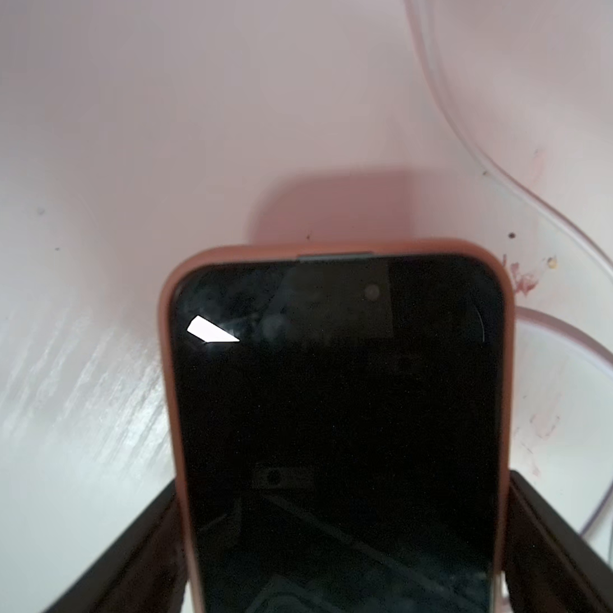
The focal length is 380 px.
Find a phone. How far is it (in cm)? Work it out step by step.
Position in the image: (336, 354)
Endpoints: (171, 429), (509, 426)
Apparent size = √((509 − 171)² + (429 − 426)²) = 338 px
Actual size ≈ 7.2 cm
Distance from the camera = focal length × actual size ÷ apparent size = 380 × 7.2 ÷ 338 = 8.1 cm
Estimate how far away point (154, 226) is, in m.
0.109
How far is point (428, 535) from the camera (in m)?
0.083
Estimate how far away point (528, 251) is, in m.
0.120
